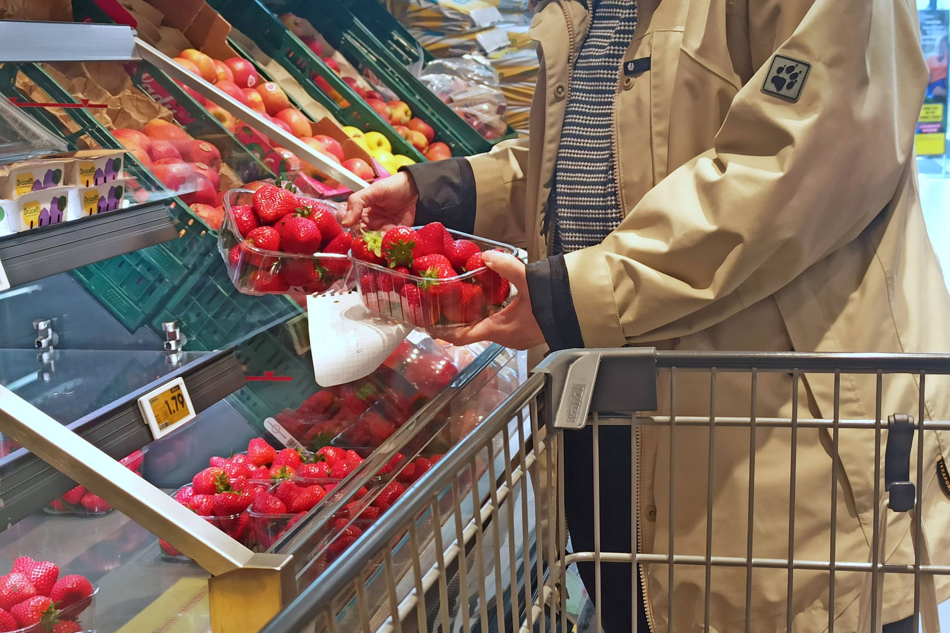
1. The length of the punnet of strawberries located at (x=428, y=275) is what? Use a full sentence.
At full length, the punnet of strawberries located at (x=428, y=275) measures close to 18 cm.
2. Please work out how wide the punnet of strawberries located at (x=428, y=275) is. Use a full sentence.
The breadth of the punnet of strawberries located at (x=428, y=275) is about 12 cm.
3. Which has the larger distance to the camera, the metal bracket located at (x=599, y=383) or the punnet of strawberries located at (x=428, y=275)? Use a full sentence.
For the metal bracket located at (x=599, y=383) versus the punnet of strawberries located at (x=428, y=275), the deeper object is the punnet of strawberries.
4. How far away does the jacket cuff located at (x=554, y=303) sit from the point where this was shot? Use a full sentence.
From the look of it, the jacket cuff located at (x=554, y=303) is 137 cm from the camera.
